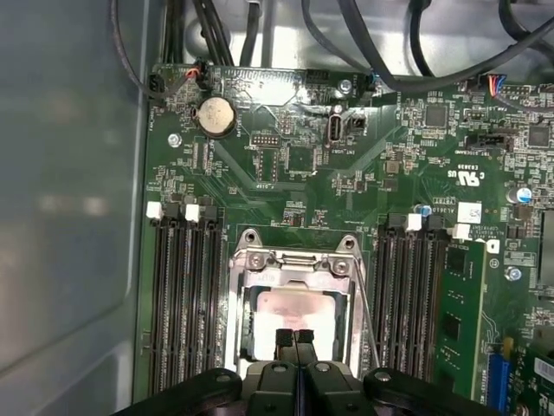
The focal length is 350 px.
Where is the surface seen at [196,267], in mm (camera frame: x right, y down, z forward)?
(-44, 31, 193)

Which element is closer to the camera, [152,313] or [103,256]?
[103,256]

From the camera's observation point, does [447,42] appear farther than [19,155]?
Yes

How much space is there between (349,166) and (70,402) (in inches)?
6.84

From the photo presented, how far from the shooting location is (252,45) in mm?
208

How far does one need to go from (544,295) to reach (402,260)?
0.272 feet

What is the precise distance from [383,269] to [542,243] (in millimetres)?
90

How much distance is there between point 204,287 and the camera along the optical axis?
0.636 ft

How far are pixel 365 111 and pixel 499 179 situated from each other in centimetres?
8.4

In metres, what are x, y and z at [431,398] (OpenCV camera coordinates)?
(0.044, 0.052, 0.095)

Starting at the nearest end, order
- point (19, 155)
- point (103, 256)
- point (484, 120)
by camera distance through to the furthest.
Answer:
point (19, 155), point (103, 256), point (484, 120)

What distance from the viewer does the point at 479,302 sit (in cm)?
15.8

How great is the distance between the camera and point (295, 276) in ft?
0.61

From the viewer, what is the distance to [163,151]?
0.20 meters

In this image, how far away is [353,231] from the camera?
0.19 metres

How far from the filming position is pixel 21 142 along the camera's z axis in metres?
0.11

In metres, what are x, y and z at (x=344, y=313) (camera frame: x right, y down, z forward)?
(0.038, 0.056, 0.190)

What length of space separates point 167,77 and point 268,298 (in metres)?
0.14

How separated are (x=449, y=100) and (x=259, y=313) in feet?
0.52

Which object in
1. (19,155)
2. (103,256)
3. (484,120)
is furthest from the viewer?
(484,120)

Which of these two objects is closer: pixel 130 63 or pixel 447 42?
pixel 130 63

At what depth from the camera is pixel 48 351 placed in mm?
126

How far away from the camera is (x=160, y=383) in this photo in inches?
7.65
